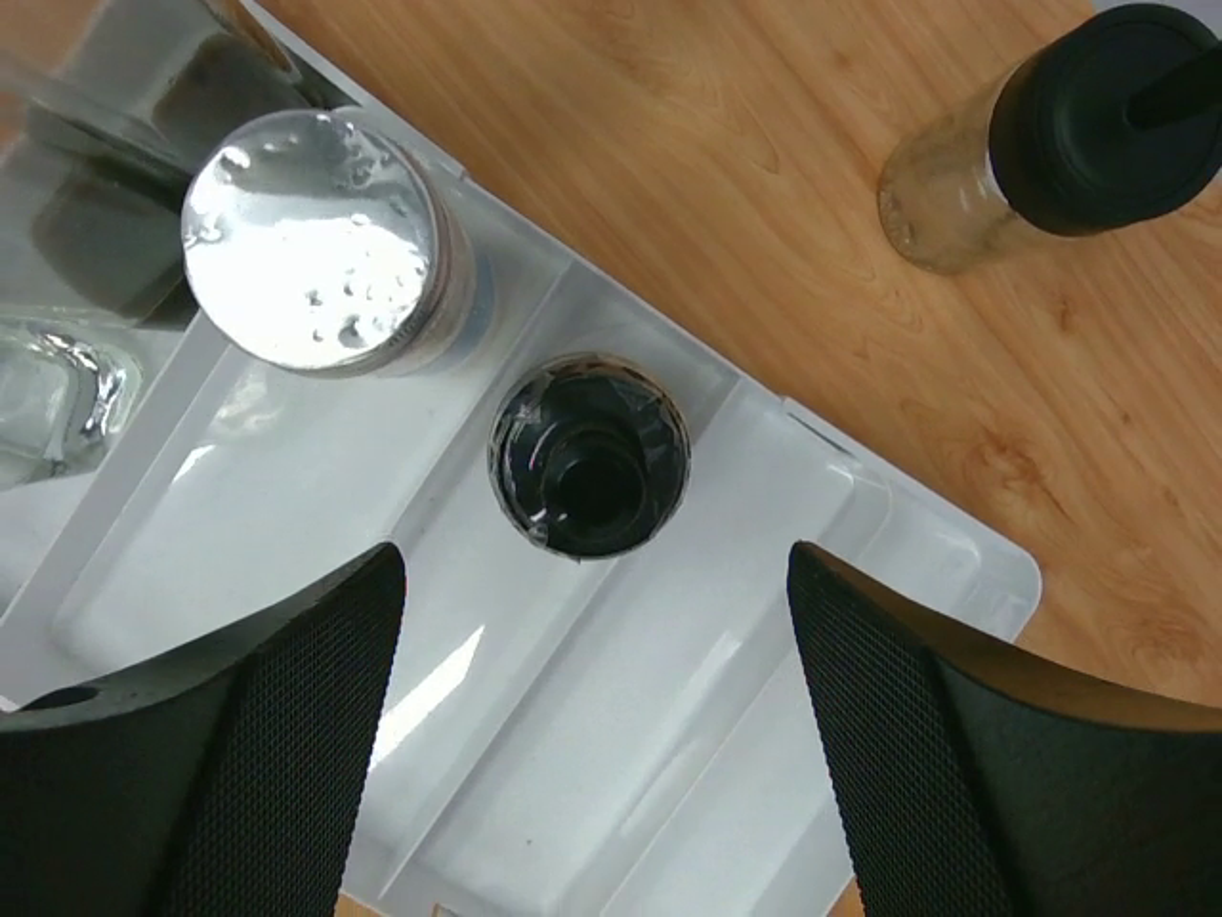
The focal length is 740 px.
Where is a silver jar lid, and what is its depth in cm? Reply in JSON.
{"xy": [312, 220], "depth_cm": 15.9}
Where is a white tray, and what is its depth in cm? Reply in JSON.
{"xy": [600, 740], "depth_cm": 33.4}
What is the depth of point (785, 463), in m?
0.325
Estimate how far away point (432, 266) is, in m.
0.163
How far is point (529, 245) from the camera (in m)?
0.305
